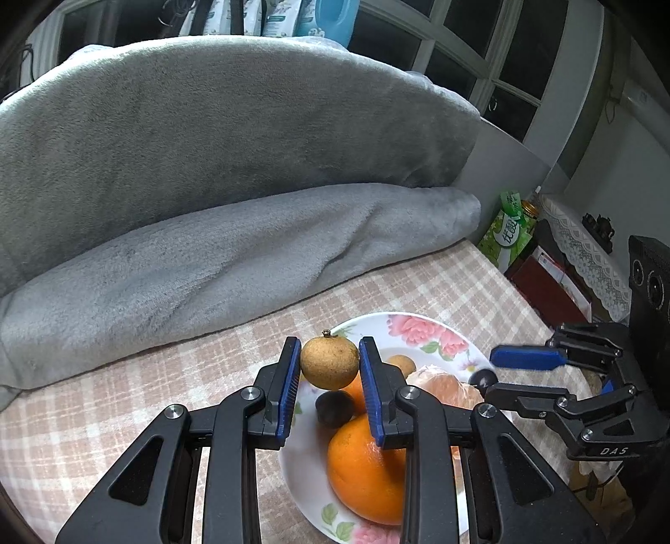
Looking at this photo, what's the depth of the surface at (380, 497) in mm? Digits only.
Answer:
84
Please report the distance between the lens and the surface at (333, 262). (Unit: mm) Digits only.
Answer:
229
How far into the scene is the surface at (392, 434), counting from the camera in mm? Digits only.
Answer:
65
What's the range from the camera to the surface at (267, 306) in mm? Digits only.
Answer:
199
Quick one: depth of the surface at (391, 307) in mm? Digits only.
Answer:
243
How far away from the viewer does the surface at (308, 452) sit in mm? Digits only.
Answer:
123
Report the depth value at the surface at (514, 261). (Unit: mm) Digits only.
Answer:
606
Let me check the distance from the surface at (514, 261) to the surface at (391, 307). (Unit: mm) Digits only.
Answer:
603
